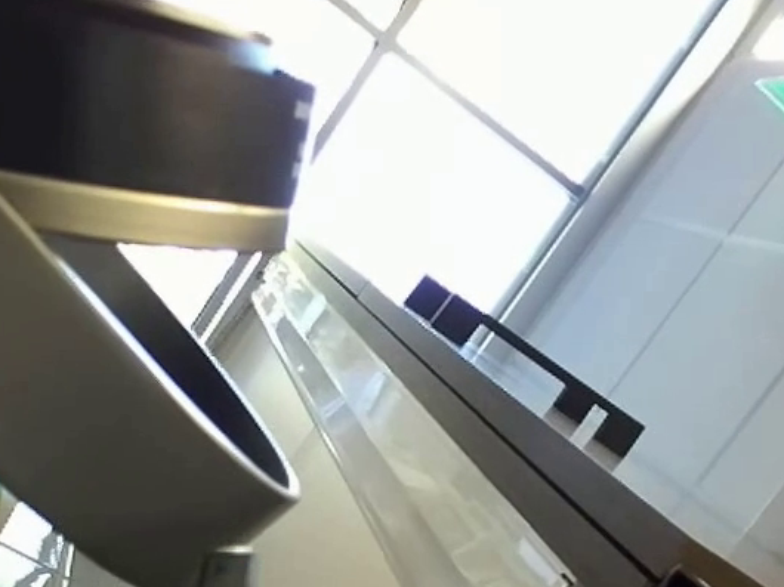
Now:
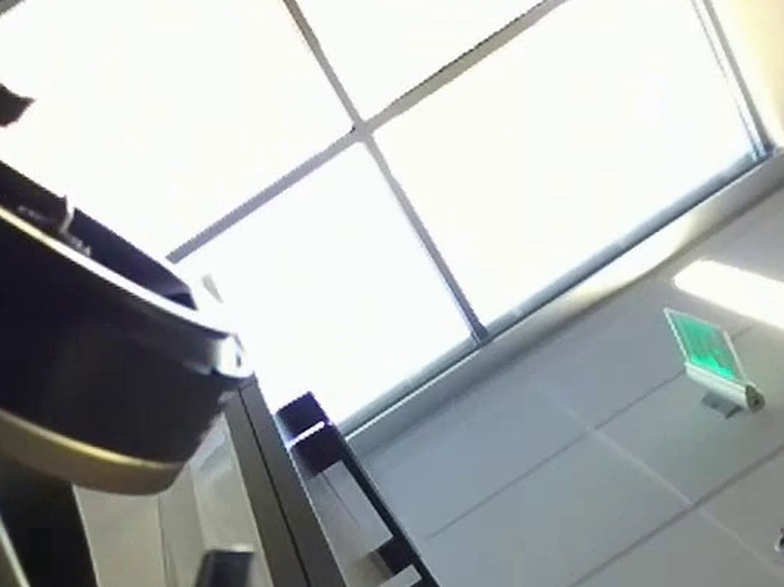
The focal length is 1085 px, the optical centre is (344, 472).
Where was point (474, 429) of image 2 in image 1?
[605, 285]
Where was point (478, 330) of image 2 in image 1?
[574, 189]
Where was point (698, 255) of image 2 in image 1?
[772, 16]
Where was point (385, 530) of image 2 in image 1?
[558, 382]
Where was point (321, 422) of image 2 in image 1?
[449, 296]
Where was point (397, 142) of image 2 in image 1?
[422, 38]
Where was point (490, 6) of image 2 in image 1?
out of view
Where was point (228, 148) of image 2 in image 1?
hidden
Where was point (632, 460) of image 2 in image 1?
[780, 248]
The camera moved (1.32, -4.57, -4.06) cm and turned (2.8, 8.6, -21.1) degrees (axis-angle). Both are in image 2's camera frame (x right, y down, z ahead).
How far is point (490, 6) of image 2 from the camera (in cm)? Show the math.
In image 1: out of view, so can't triangulate
Depth by eye ≈ 394.0 cm
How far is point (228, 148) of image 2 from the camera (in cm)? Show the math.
In image 1: hidden, so can't triangulate
Depth by eye ≈ 402.8 cm
